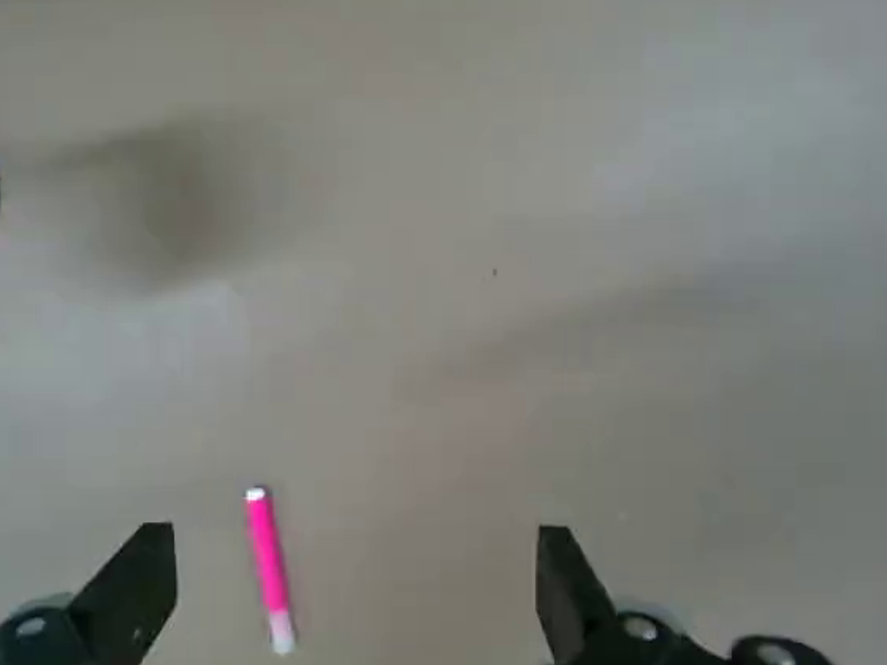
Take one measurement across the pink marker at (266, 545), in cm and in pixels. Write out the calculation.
Actual span ≈ 13.9 cm
Opposite edges: (256, 486), (286, 655)
Span in pixels = √((286 − 256)² + (655 − 486)²) = 172 px
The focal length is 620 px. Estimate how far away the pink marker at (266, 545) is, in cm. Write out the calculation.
Distance from the camera = focal length × actual span ÷ span in pixels = 620 × 13.9 ÷ 172 = 50.1 cm
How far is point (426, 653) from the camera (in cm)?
49.2
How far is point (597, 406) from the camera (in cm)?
47.2
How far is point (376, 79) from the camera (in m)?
0.448
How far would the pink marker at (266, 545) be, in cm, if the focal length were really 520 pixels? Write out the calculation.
Distance from the camera = focal length × actual span ÷ span in pixels = 520 × 13.9 ÷ 172 = 42.0 cm
